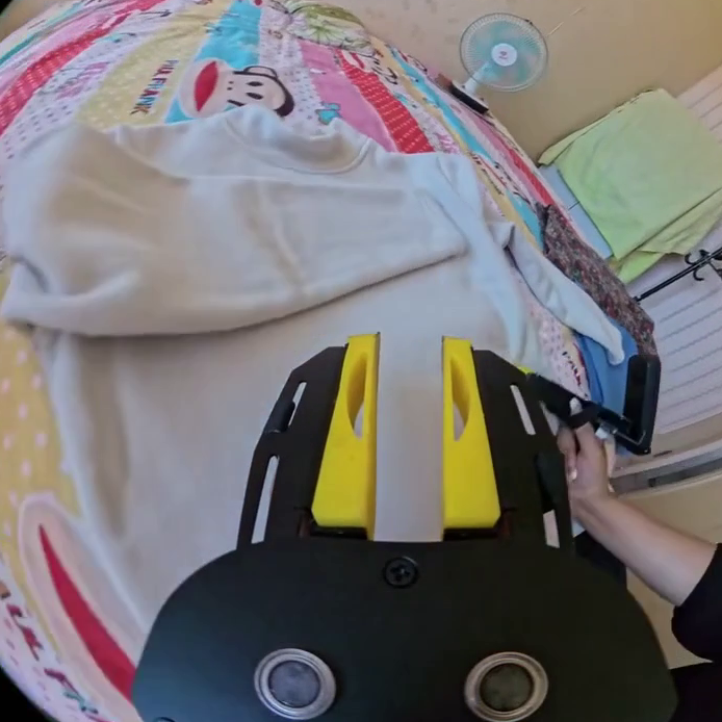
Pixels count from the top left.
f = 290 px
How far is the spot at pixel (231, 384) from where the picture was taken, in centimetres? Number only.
16.5
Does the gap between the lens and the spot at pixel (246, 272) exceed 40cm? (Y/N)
N
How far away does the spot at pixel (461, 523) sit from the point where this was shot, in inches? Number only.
2.4
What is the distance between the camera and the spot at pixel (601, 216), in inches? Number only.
48.2
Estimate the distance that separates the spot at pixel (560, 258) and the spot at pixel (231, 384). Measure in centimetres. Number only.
63.2
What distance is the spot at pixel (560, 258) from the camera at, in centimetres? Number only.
49.7
